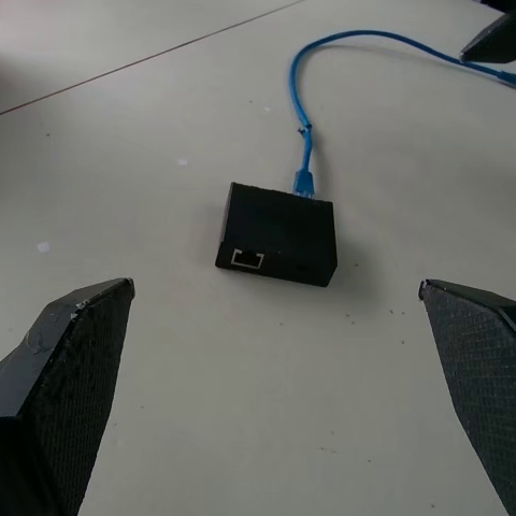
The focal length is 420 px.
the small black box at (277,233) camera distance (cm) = 20.9
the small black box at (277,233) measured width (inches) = 2.2
